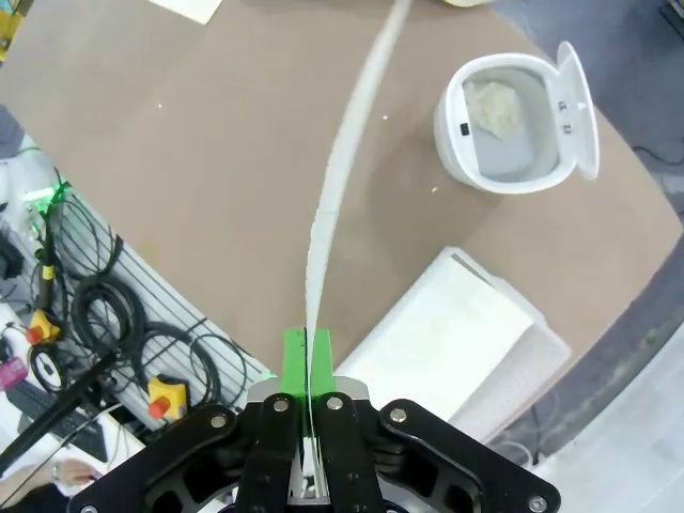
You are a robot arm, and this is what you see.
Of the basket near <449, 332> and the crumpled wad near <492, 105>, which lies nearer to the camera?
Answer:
crumpled wad
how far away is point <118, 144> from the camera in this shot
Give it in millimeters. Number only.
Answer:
512
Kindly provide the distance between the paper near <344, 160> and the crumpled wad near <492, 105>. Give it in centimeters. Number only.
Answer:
19.4
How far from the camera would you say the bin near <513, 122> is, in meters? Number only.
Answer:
0.418
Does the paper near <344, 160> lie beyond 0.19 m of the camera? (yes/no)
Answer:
Yes
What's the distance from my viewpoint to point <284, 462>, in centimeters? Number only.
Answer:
7.8
